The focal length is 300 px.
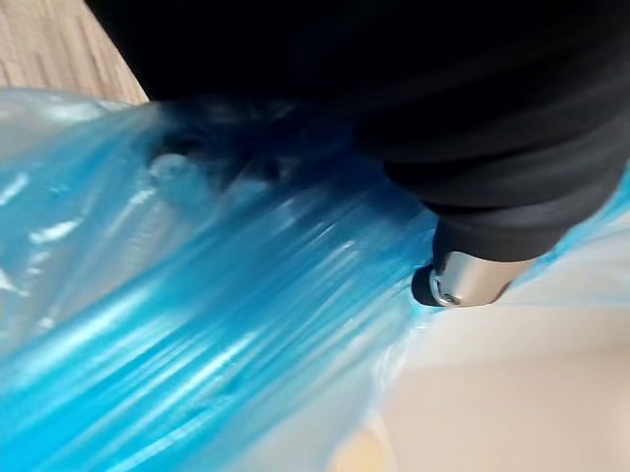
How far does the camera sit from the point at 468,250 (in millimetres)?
162

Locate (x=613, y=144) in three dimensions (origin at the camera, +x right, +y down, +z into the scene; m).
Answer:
(0.103, -0.036, 0.104)

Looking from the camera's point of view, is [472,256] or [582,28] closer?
[582,28]

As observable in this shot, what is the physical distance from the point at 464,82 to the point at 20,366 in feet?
0.897

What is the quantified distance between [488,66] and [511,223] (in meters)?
0.072

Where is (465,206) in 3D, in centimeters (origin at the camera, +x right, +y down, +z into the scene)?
(6.5, -1.7, 13.5)

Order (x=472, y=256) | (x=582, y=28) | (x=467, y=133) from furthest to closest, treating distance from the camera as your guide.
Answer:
1. (x=472, y=256)
2. (x=467, y=133)
3. (x=582, y=28)

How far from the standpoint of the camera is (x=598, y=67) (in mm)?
78

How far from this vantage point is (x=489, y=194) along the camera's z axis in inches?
4.61

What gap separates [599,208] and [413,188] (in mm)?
81

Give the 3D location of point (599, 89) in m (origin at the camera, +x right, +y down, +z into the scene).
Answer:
(0.078, -0.044, 0.082)

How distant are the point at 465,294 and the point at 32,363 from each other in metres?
0.267

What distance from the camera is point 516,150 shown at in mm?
103

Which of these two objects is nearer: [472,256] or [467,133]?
[467,133]

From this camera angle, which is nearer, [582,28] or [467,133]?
[582,28]

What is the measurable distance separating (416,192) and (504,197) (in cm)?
3.5

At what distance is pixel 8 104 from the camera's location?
0.228 meters

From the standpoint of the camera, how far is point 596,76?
0.260 feet

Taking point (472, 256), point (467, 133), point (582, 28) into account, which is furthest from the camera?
point (472, 256)

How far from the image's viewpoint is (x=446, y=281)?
0.200 m

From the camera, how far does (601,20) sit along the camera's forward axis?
0.215 feet

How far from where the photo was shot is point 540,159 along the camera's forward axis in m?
0.104

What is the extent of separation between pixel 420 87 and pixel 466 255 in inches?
3.95
